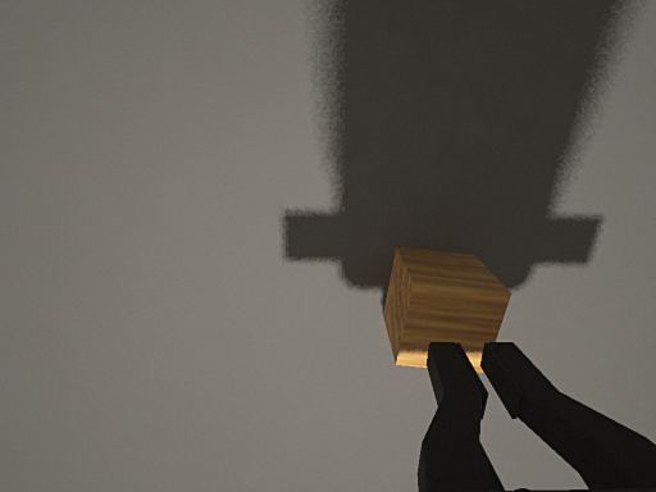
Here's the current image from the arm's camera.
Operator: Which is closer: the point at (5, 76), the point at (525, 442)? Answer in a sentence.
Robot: The point at (5, 76) is closer to the camera.
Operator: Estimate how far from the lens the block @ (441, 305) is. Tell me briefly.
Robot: Maybe 0.129 metres.
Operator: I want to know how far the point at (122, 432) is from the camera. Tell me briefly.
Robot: Close to 0.197 metres.
